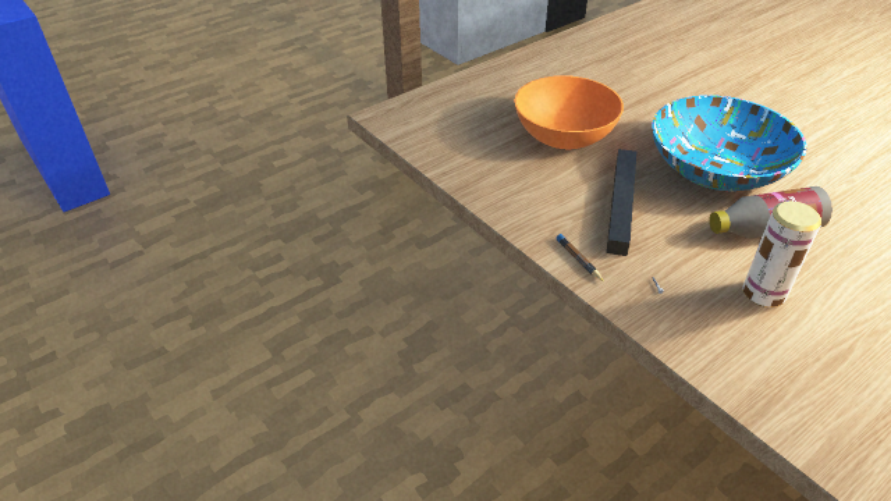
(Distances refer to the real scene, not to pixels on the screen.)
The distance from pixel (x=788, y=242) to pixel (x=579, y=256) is 10 inches.
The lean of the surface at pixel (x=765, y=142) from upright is 45 degrees.
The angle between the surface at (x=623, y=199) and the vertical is 90 degrees.
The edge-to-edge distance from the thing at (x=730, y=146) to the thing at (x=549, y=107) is 2 inches.
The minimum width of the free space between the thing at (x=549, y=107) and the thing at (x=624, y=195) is 1 inch.
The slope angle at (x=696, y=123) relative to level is 47 degrees.
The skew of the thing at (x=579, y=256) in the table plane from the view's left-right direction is 61 degrees.
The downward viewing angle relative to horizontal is 43 degrees.
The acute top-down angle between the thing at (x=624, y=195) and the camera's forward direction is 14 degrees.
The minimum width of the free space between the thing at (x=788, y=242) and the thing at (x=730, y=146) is 5 inches.
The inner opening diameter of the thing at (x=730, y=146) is 8 inches.
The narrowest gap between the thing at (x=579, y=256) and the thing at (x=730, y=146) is 8 inches.
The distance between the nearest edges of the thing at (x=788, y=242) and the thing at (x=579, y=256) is 7 inches.
